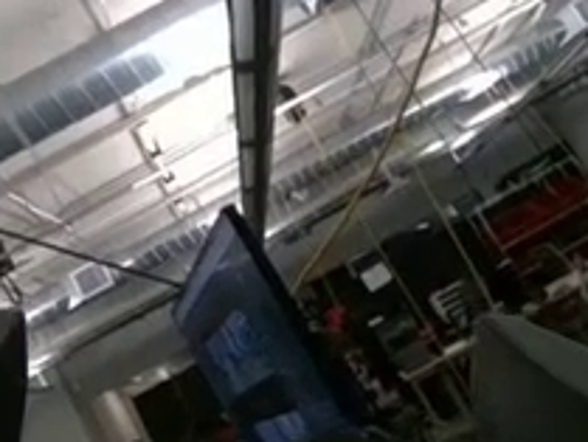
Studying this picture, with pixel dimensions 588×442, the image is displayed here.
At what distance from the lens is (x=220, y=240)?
1.237 m

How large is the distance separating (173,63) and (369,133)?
1.993 meters

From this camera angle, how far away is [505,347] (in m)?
0.103

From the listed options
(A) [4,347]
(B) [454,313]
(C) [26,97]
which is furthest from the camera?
(B) [454,313]

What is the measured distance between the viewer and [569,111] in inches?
219.10

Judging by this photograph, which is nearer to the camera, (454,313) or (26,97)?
(26,97)

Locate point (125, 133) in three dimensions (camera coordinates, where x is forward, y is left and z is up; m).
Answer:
(5.034, 0.949, 0.488)

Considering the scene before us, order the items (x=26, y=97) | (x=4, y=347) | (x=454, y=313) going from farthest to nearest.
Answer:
(x=454, y=313), (x=26, y=97), (x=4, y=347)

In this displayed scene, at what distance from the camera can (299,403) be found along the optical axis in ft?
4.016

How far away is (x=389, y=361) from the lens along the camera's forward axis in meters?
5.200

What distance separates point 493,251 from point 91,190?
2338mm

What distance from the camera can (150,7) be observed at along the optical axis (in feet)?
13.120

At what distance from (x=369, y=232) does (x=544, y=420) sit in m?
5.350

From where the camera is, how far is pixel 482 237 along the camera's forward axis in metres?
5.438

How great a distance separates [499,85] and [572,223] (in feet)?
2.915

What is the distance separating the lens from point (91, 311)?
523.9 cm

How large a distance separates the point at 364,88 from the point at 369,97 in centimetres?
6.1

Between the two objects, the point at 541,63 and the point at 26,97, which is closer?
the point at 26,97

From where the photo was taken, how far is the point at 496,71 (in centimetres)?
550.2

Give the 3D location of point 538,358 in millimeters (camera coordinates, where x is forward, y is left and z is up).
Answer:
(96, -24, -14)

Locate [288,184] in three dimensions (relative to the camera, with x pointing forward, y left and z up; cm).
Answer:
(536.0, 5.0, 21.6)

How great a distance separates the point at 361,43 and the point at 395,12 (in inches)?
9.96
